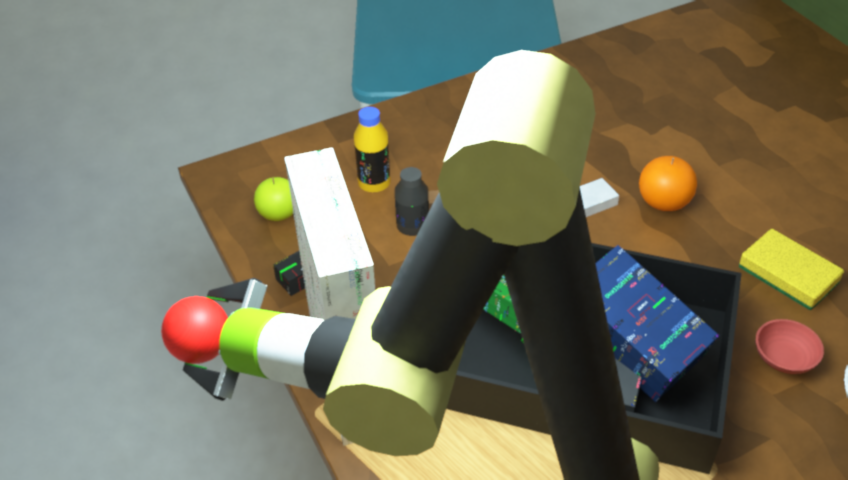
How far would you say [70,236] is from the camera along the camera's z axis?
2.338 meters

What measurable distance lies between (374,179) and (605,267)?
0.419m

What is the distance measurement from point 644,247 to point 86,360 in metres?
1.256

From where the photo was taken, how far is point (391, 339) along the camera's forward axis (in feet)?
2.377

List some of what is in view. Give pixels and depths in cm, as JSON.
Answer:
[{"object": "bottle", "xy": [371, 151], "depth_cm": 143.2}, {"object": "box", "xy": [650, 324], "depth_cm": 116.7}]

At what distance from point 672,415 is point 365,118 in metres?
0.589

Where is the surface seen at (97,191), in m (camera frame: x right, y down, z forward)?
(-0.818, -0.122, 2.449)

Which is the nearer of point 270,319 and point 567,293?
point 567,293

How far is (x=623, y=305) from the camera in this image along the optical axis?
117.8cm

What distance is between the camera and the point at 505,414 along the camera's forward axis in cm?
117.4

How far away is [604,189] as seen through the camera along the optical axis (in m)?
1.453

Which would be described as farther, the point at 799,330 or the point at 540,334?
the point at 799,330

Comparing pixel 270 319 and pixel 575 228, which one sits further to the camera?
pixel 270 319

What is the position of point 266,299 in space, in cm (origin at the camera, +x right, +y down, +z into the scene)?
(-21.6, 8.2, 133.9)

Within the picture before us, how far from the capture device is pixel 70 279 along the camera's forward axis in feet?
7.343

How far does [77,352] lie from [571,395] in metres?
1.559

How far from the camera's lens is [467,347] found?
4.160ft

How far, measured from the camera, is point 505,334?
1.282 m
